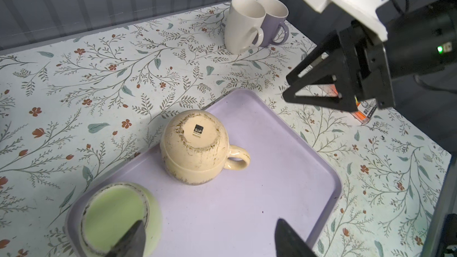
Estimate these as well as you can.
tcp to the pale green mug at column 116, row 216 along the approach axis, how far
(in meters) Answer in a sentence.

The approach-axis offset between the TCP and the pale green mug at column 116, row 216 is 0.056 m.

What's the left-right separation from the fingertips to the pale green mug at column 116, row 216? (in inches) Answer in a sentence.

Measured left/right from the fingertips, the pale green mug at column 116, row 216 sits 3.3 in to the left.

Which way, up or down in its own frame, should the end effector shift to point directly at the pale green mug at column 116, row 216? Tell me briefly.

It's down.

